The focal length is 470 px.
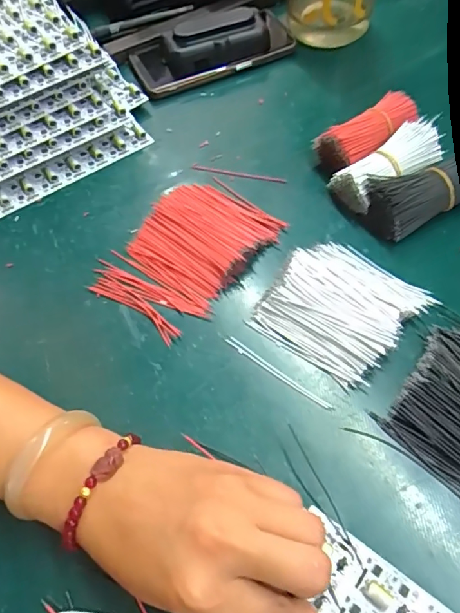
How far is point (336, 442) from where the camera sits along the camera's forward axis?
0.286m

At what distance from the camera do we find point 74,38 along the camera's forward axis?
406mm

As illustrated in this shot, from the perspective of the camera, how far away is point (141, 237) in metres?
0.370

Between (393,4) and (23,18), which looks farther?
(393,4)

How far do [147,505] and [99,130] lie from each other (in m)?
0.330

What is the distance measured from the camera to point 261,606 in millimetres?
203

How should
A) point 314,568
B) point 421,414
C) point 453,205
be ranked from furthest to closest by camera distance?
point 453,205 > point 421,414 > point 314,568

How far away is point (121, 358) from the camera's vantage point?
0.322 metres

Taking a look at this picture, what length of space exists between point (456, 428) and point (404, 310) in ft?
0.265

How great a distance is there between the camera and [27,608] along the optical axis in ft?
0.816

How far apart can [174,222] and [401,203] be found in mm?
167

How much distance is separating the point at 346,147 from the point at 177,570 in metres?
0.317

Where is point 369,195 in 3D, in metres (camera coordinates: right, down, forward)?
(0.105, -0.084, 0.353)

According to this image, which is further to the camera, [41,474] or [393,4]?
[393,4]

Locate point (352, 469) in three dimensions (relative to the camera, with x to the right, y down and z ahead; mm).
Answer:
(72, 96, 277)

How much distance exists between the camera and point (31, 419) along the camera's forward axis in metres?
0.244

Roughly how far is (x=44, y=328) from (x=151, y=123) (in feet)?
0.741

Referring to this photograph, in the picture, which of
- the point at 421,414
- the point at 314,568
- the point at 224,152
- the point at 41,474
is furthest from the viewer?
the point at 224,152

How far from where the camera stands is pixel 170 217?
0.361 metres

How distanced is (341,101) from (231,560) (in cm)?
41.3

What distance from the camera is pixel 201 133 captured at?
17.00 inches

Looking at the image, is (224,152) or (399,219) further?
(224,152)

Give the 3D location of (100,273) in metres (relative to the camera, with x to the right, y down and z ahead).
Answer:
(-0.099, -0.025, 0.358)
